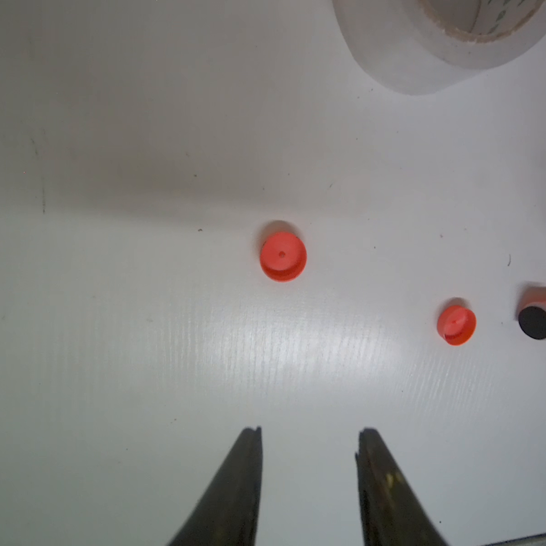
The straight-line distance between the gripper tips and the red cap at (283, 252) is 9.9 centimetres.
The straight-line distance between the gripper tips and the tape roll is 14.6 centimetres.
